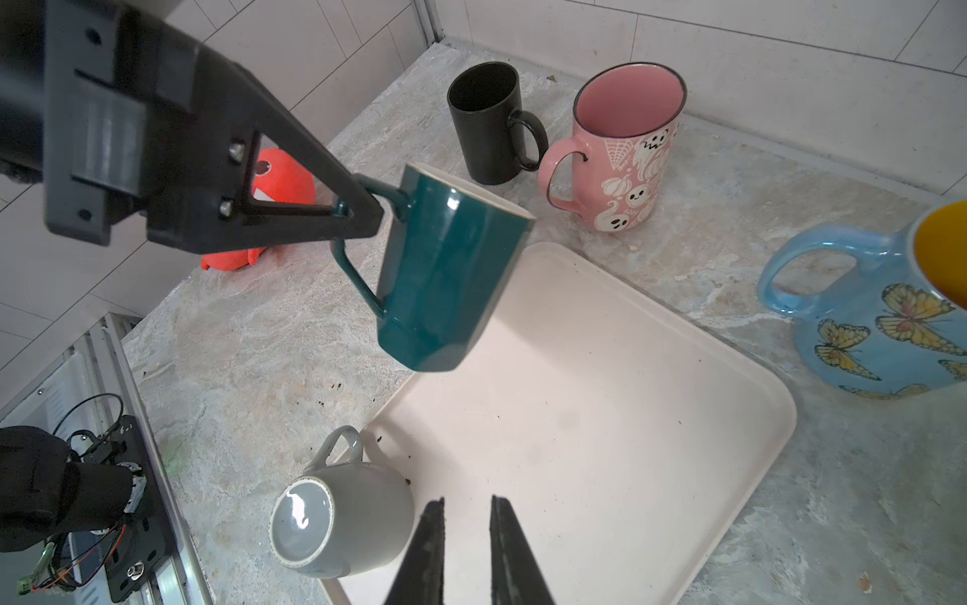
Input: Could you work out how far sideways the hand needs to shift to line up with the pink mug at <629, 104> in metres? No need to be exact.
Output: 0.15 metres to the right
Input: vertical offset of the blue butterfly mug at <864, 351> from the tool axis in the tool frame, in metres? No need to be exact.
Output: 0.03 metres down
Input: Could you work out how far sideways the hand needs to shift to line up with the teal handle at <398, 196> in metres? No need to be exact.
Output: 0.04 metres to the left
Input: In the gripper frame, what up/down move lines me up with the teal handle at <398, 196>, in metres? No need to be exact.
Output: 0.06 metres up
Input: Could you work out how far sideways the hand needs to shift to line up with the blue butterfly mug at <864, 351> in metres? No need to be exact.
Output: 0.27 metres to the right
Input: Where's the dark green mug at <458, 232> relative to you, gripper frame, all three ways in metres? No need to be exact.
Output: 0.01 metres to the left / 0.05 metres up / 0.12 metres forward
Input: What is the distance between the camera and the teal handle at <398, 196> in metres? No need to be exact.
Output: 0.19 metres
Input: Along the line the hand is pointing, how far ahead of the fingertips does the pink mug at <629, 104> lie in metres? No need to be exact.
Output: 0.31 metres
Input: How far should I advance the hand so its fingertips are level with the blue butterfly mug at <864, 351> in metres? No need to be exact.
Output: 0.14 metres
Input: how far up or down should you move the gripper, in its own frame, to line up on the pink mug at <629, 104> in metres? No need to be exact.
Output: 0.12 metres up
